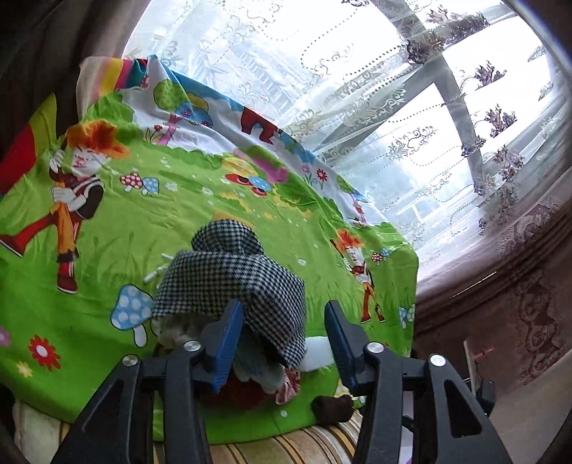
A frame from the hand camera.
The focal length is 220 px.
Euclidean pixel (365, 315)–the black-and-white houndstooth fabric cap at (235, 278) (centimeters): 40.9
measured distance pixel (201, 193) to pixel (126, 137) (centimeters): 17.4
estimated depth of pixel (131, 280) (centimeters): 19.9
